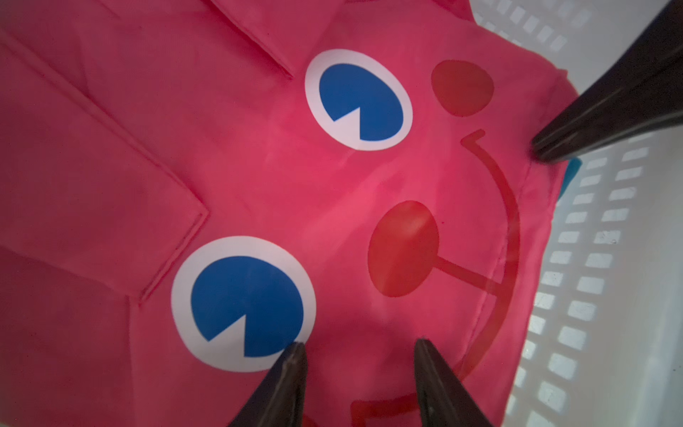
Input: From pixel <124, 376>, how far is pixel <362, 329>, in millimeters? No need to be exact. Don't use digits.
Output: eighty-seven millimetres
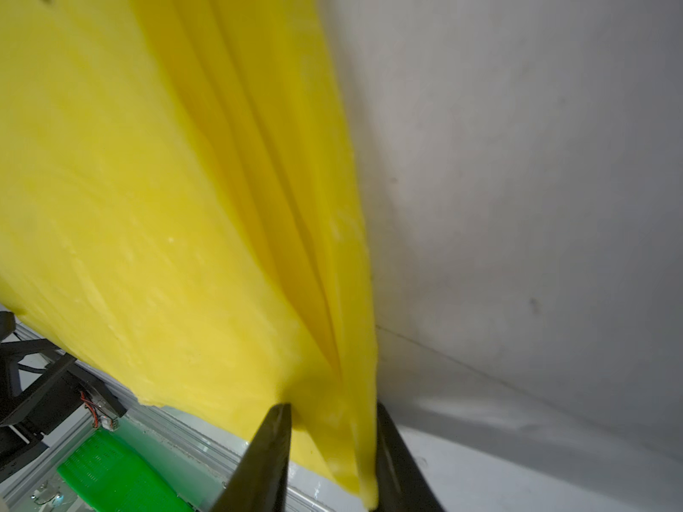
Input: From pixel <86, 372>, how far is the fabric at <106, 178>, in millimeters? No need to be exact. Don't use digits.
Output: four hundred twenty-three millimetres
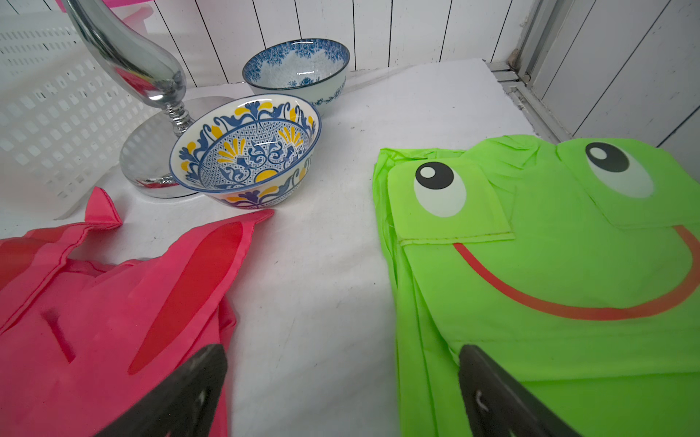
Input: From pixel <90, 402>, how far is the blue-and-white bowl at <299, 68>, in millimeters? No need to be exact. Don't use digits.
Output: three hundred twenty-nine millimetres
